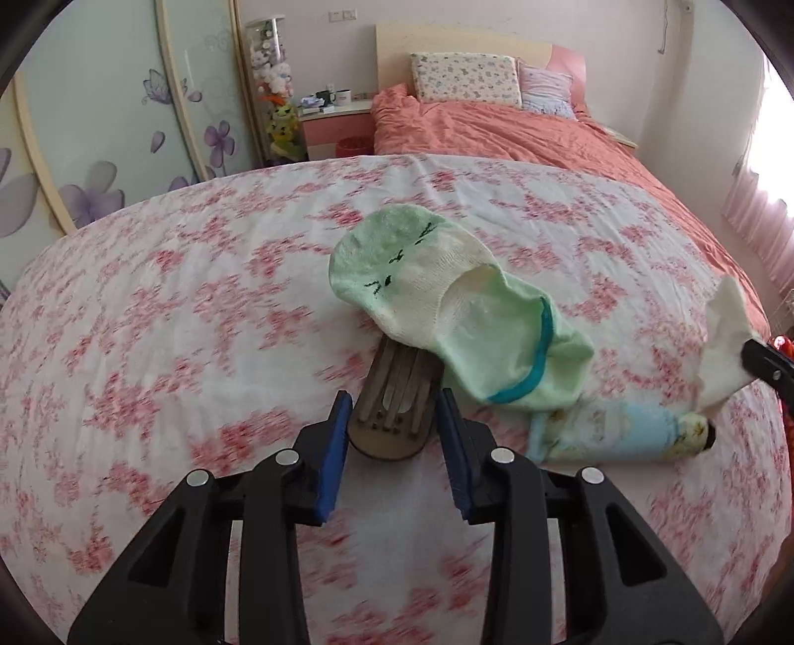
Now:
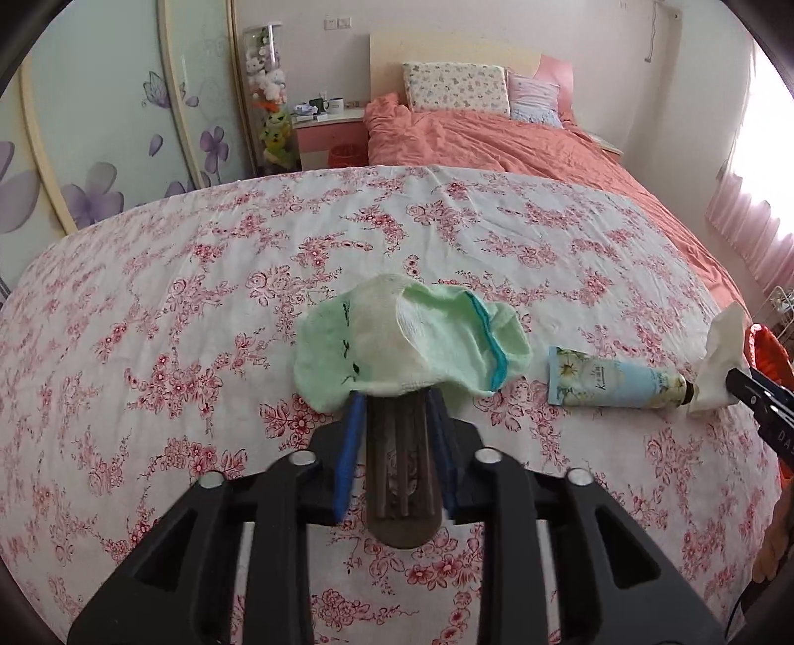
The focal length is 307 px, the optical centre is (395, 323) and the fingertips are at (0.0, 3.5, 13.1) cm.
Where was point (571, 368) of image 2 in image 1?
[561, 414]
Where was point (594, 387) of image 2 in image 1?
[590, 440]
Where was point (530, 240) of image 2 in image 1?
[526, 239]
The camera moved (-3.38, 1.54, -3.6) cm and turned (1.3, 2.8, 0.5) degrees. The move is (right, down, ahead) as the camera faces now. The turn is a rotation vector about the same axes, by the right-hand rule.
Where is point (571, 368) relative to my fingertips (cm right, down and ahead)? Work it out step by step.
Match in image 1: (561, 414)
Lens distortion: noticeable, but triangulation still works here
With the camera's turn undone = (561, 414) rotated by (-1.3, -2.8, -0.5) degrees = (544, 418)
Parallax in y = 418 - 368 = 50 px
Pixels from centre = 418 - 323 = 95 px
Depth = (focal length * move down - pixels from centre * move ahead) / parallax = (307 * 1.54 - 95 * (-3.6)) / 50 = (472.78 - (-342)) / 50 = 814.78 / 50 = 16.3 cm
Right of the camera: about 10.7 cm
Down from the camera: about 2.7 cm
From the fingertips = (right, down, depth) - fingertips = (10.7, 2.7, 16.3) - (0.0, 3.5, 13.1) = (10.7, -0.8, 3.2) cm
Would the fingertips close on that exact spot? no
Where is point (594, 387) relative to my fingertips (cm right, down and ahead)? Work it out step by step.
Match in image 1: (590, 440)
Lens distortion: too large to triangulate
Estimated depth: about 14.4 cm
Right of the camera: about 11.3 cm
Down from the camera: about 3.6 cm
From the fingertips = (right, down, depth) - fingertips = (11.3, 3.6, 14.4) - (0.0, 3.5, 13.1) = (11.3, 0.1, 1.3) cm
Would the fingertips close on that exact spot? no
